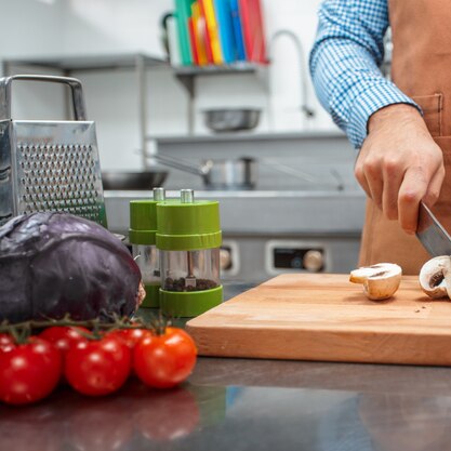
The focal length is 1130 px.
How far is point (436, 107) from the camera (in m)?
1.504
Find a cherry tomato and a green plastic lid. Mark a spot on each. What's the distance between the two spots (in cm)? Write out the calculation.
Cherry tomato: pixel (97, 366), depth ≈ 95.8 cm
Green plastic lid: pixel (188, 225), depth ≈ 119.7 cm
Difference across the image ≈ 12.8 cm
Depth difference = 119.7 - 95.8 = 23.9 cm
Distance = √(difference across the image² + depth difference²) = √(12.8² + 23.9²) = 27.1 cm
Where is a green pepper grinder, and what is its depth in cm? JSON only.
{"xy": [188, 255], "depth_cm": 122.4}
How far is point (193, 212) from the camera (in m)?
1.196
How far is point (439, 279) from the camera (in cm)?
125.6
